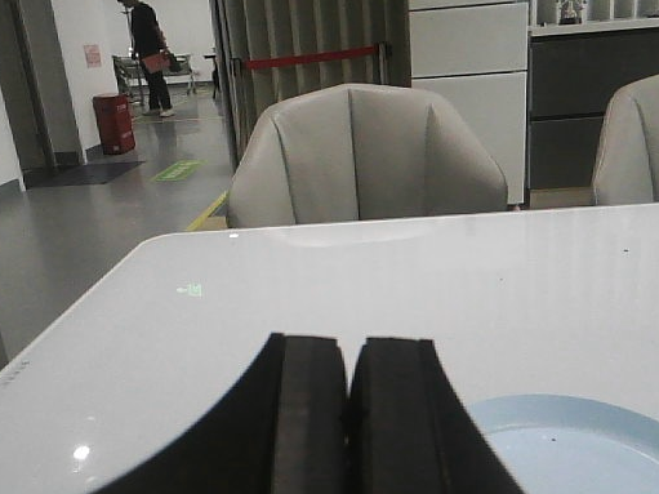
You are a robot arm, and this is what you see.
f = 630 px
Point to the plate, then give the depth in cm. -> column 623, row 493, 36.3 cm
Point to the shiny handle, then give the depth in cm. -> Shiny handle not visible.
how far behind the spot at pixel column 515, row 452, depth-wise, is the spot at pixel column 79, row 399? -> 11.8 cm.
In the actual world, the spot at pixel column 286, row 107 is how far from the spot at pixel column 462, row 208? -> 37.7 cm.
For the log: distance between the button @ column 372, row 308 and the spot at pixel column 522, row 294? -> Can't see any button.
